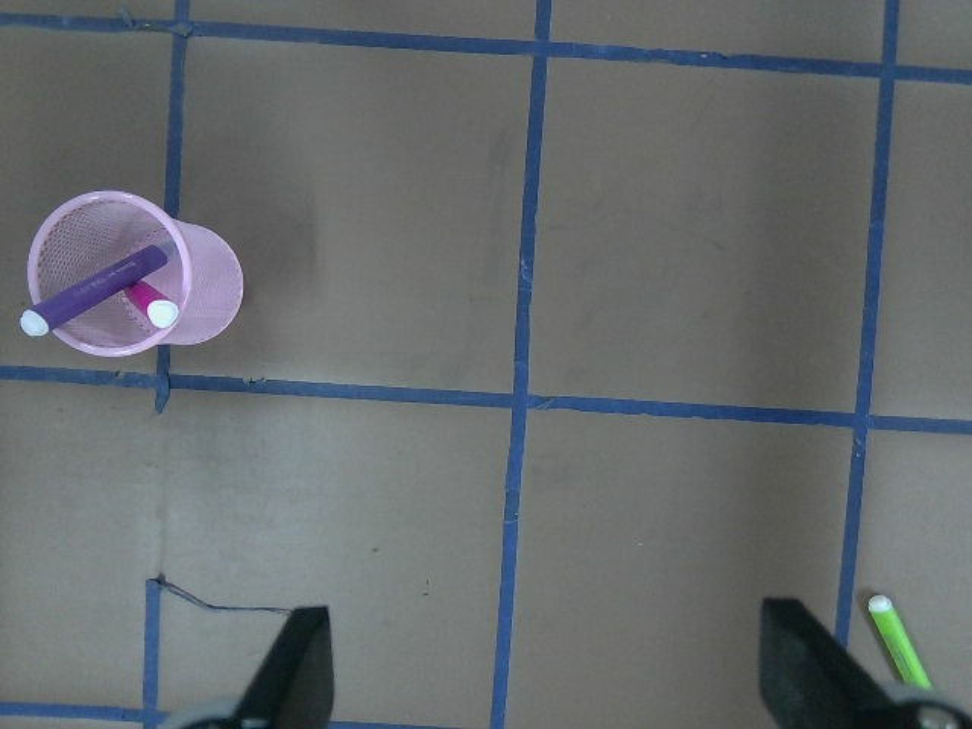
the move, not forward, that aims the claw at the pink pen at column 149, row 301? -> left: 20.7 cm; up: 6.6 cm
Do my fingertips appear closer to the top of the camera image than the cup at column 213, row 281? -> no
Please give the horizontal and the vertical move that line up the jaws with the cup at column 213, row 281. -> left: 17.9 cm; up: 7.8 cm
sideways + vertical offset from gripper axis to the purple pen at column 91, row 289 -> left: 23.2 cm; up: 7.3 cm
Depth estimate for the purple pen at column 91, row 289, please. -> 38.9 cm
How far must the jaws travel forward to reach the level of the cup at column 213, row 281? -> 27.4 cm
